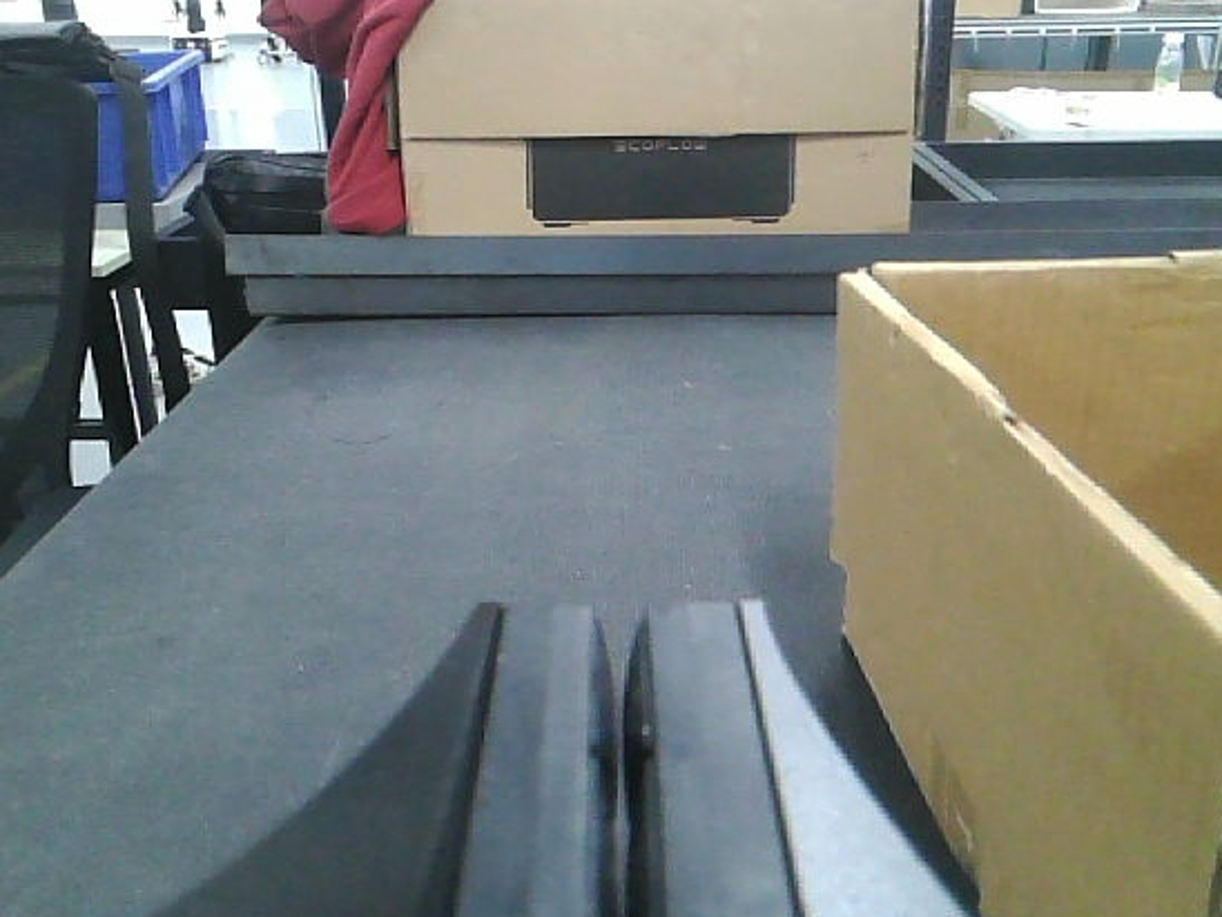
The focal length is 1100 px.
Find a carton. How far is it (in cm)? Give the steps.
Pixel: (647, 105)
Edges: (398, 107), (913, 107)
Span in the image = 913 - 398 = 515 px
Actual span ~ 44.4 cm
Distance from the camera = focal length * actual span / span in the image = 1100 * 44.4 / 515 = 94.8 cm
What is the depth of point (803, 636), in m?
0.549
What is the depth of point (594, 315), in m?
0.989
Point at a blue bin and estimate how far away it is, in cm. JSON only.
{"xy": [170, 72], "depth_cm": 144.2}
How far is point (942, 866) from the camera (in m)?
0.392
